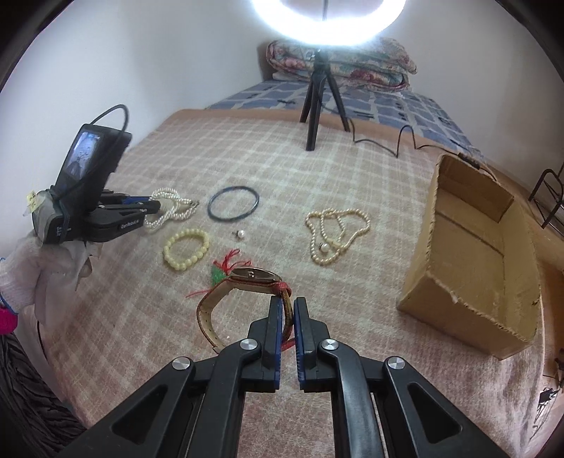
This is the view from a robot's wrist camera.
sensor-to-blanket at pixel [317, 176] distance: 310 millimetres.
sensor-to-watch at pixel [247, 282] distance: 119 millimetres.
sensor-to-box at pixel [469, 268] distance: 195 millimetres.
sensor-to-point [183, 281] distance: 211 millimetres.
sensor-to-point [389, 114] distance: 576 millimetres.
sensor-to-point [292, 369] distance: 159 millimetres.
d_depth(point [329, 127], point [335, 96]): 78 millimetres.
